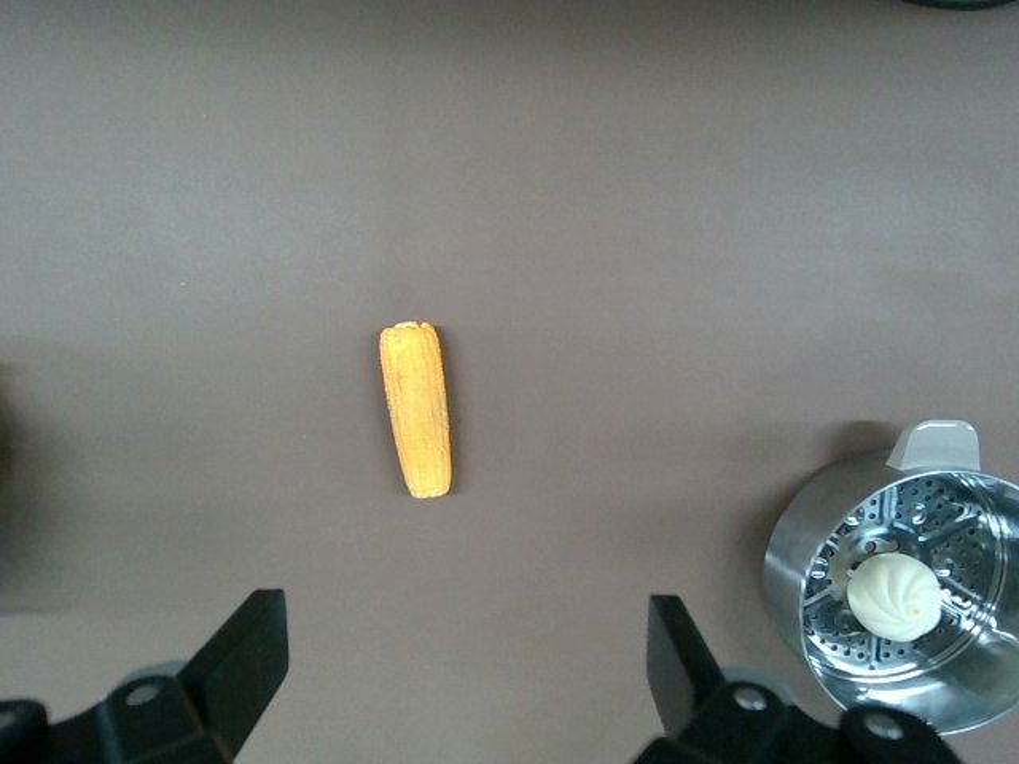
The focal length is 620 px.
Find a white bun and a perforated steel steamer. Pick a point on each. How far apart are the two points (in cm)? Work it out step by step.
White bun: pixel (895, 592), depth ≈ 54.5 cm
Perforated steel steamer: pixel (892, 549), depth ≈ 59.0 cm
Difference in the image plane ≈ 3.6 cm
Depth difference = 59.0 − 54.5 = 4.5 cm
Total distance = √(difference in the image plane² + depth difference²) = √(3.6² + 4.5²) = 5.8 cm
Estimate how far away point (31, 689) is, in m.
0.601
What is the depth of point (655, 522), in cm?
58.5
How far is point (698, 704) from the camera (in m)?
0.112
